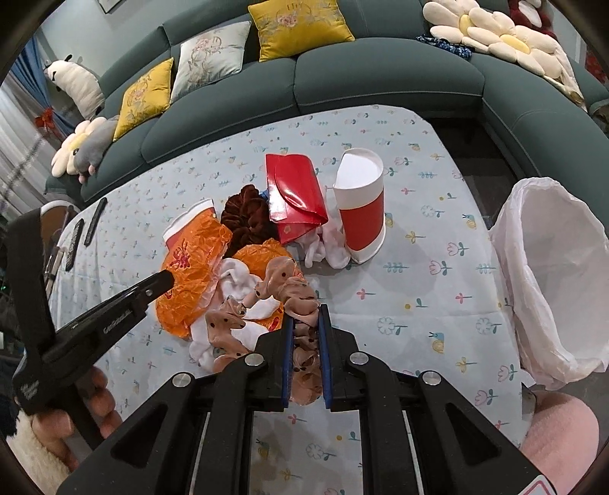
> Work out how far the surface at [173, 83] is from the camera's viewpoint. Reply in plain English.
Its depth is about 85.3 centimeters.
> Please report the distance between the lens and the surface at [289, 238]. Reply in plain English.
Roughly 21.9 centimeters.
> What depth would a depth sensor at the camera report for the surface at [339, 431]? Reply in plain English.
Looks like 16.0 centimeters.
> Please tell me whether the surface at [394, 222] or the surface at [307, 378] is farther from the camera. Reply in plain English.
The surface at [394, 222] lies farther out.
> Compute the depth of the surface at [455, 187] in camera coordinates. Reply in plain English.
The camera is 23.3 centimeters from the surface at [455, 187].
